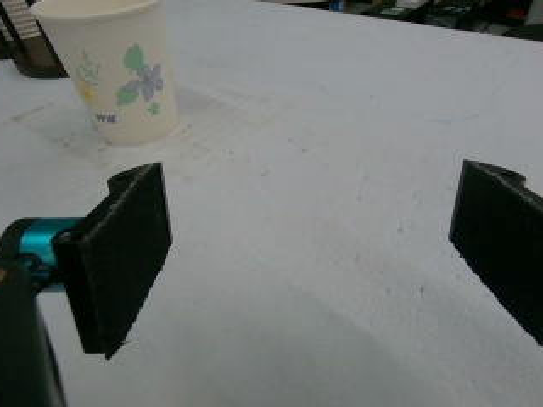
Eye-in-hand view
Between point <180, 309> and point <92, 17>, the more distant from the lens is point <92, 17>.
The range from the camera to point <229, 321> is 141 millimeters.
Of point <326, 379> and point <321, 270>, the more distant from the viewpoint is point <321, 270>.
distance from point <229, 321> to point <321, 270> is roughly 43 millimeters
Point <267, 343> and point <92, 17> sit about 174 millimeters from each other.
The distance between the camera and point <243, 290> comes out to 151 millimeters.
